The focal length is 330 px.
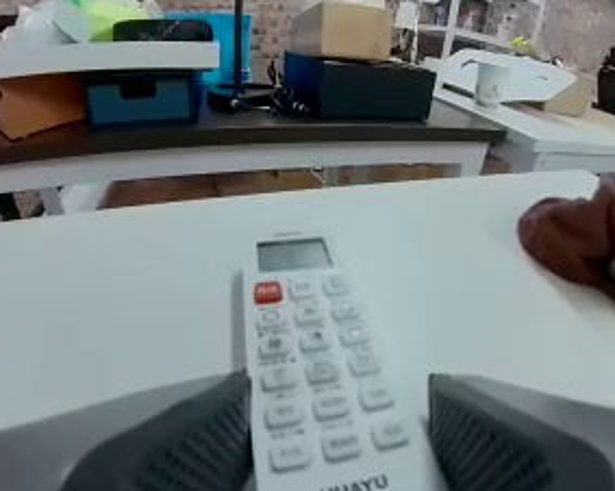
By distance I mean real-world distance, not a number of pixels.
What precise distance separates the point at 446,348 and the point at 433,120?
493 millimetres

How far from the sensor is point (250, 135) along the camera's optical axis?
41.6 centimetres

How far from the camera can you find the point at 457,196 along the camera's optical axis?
0.257m

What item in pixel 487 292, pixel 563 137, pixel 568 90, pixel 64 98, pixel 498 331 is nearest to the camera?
pixel 498 331

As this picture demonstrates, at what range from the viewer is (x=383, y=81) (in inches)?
17.74

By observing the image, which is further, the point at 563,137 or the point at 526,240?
the point at 563,137

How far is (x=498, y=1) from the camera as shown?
7.350 feet

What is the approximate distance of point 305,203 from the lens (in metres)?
0.235

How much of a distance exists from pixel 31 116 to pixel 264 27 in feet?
7.309

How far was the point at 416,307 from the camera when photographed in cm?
15.4

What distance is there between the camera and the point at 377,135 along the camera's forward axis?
1.508 feet

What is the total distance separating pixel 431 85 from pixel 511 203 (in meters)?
0.314

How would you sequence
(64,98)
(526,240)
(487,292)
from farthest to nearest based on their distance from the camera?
(64,98)
(526,240)
(487,292)

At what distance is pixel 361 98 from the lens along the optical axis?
458 mm

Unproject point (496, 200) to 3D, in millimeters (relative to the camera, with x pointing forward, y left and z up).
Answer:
(259, -165, 37)

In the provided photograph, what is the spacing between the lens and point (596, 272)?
16.6cm

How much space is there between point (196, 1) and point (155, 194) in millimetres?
1364

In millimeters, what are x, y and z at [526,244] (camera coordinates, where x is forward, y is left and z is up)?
(196, -148, -1)

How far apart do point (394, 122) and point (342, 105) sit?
0.293 ft

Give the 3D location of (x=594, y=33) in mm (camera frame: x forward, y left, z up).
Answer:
(2803, -3625, 2648)

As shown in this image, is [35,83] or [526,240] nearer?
[526,240]

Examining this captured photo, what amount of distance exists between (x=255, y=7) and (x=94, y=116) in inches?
86.89

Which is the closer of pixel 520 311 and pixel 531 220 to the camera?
pixel 520 311
